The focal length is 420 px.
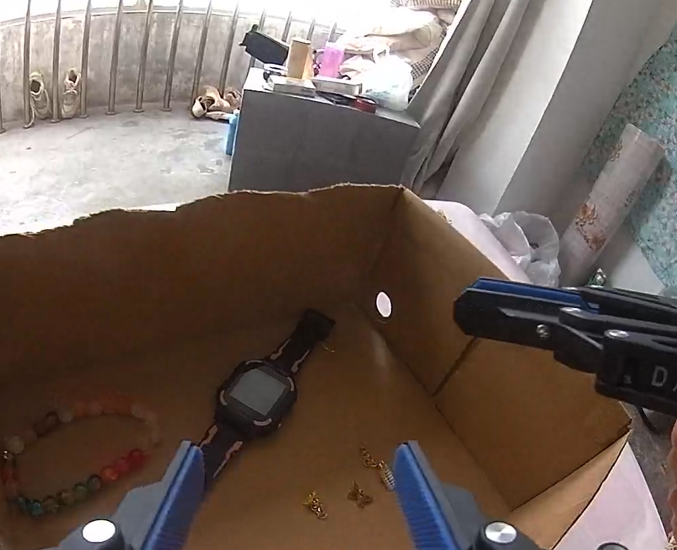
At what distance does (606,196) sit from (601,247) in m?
0.21

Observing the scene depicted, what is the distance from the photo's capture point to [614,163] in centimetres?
130.6

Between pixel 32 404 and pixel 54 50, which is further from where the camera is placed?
pixel 54 50

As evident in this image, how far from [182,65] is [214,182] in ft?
2.54

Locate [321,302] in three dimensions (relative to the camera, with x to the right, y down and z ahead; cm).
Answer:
(-1.3, 2.0, 30.5)

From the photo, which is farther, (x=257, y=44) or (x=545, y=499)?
(x=257, y=44)

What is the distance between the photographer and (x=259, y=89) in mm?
1094

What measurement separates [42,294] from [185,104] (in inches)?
76.32

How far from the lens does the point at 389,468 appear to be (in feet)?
0.74

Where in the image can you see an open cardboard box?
[516,410]

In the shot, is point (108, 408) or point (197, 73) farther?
point (197, 73)

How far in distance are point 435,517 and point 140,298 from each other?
19.2cm

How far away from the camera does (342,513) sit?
0.20 metres

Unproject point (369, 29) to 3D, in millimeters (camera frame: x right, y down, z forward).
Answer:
(144, -975, 1431)

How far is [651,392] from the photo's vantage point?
0.11m

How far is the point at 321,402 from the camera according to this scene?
250 mm

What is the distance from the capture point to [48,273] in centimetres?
16.7

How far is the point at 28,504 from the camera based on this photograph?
138 millimetres
